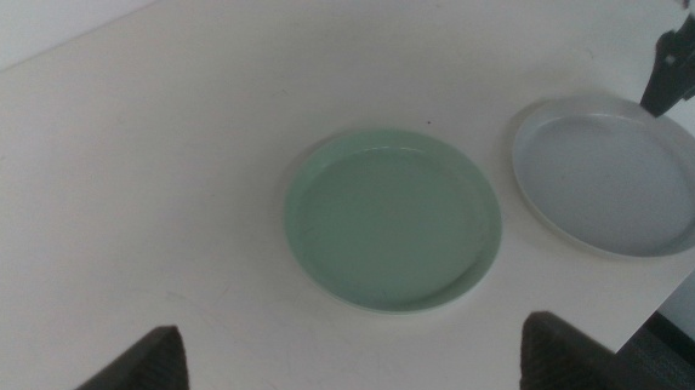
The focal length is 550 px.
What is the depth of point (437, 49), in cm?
60.2
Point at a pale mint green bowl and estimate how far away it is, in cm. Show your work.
Position in the image: (393, 224)
Edge pixels: (285, 221), (500, 221)
Size in the image = 500 − 285 = 215 px
Actual size ≈ 17.8 cm
Depth = focal length × actual size ÷ size in the image = 550 × 17.8 ÷ 215 = 45.5 cm
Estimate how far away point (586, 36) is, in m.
0.613
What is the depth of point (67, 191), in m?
0.488
